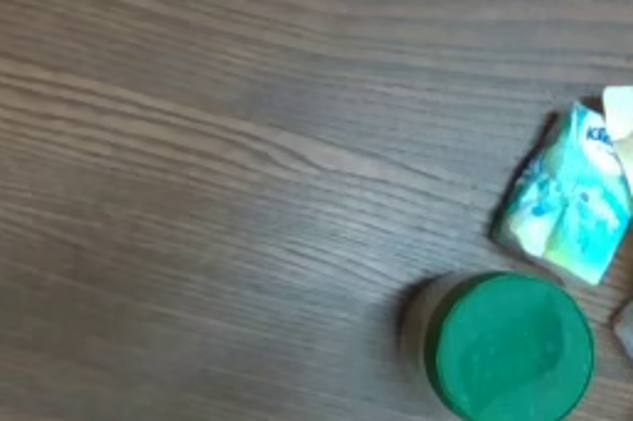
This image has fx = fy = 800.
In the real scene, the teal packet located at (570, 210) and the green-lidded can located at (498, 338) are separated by 9.2 cm, point to point.
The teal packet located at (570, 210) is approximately 5.3 cm in width.
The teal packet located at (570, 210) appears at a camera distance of 37.3 cm.
